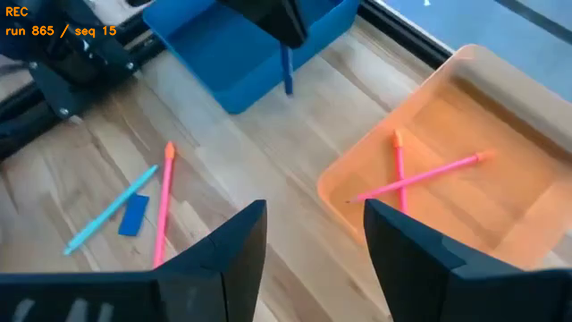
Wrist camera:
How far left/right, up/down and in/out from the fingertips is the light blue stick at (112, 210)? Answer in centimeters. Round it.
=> Left by 23 cm, down by 13 cm and forward by 22 cm.
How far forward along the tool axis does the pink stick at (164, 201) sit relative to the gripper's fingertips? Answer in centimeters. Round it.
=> 22 cm.
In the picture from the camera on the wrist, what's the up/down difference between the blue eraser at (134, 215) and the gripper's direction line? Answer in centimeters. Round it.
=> Down by 13 cm.
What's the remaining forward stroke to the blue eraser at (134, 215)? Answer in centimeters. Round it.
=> 21 cm.
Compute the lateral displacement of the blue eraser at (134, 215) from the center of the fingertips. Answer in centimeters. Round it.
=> Left by 21 cm.
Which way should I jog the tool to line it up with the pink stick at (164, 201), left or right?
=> Left.
